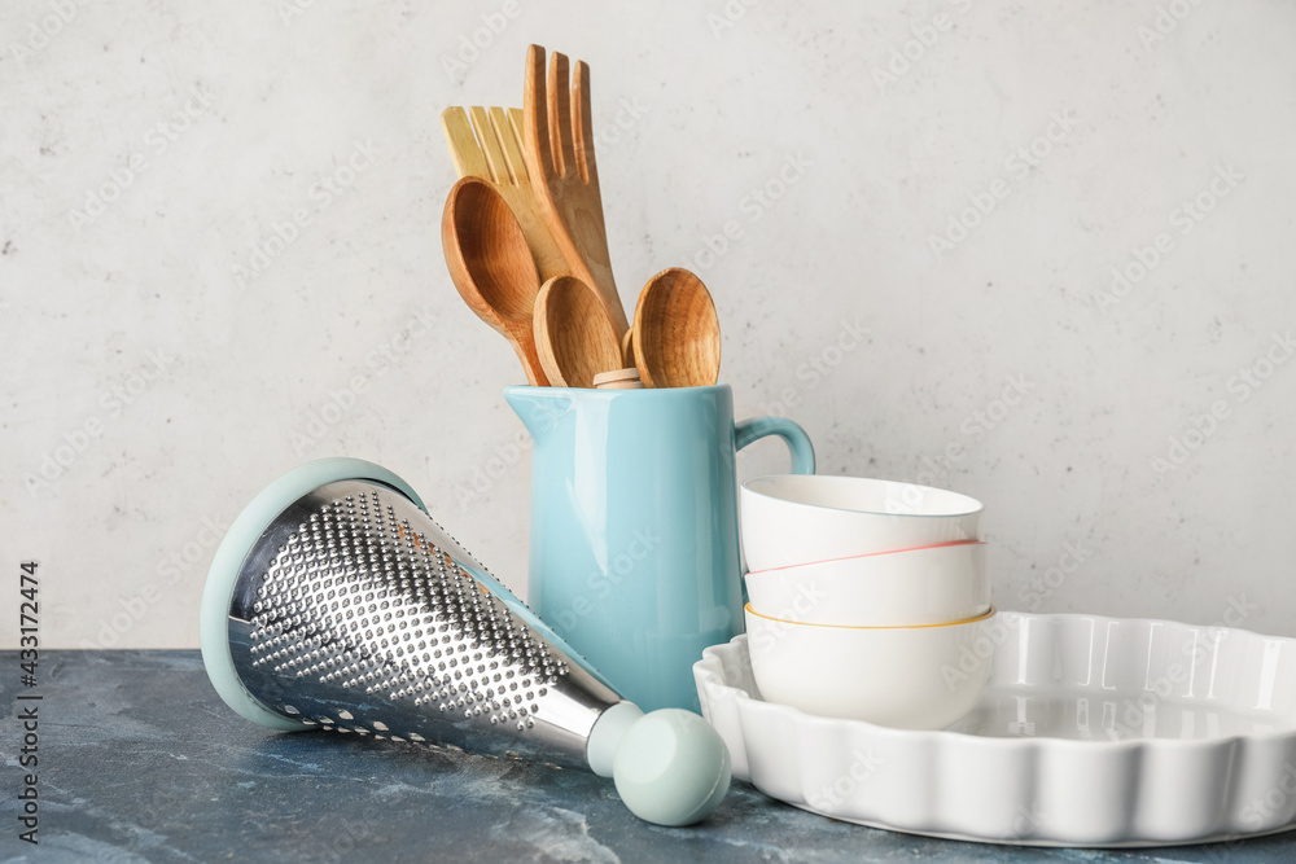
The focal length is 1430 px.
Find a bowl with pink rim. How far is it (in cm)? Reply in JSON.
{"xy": [878, 588], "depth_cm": 64.2}
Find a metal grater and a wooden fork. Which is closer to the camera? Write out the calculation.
Metal grater: at (399, 635), depth: about 70.2 cm
Wooden fork: at (568, 172), depth: about 79.7 cm
Depths: 70.2 < 79.7
Closer to the camera: metal grater
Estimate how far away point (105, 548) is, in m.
0.995
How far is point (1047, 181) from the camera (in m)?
0.955
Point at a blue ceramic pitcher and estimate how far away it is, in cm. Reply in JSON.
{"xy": [639, 527], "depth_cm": 73.7}
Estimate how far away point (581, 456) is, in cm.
74.4
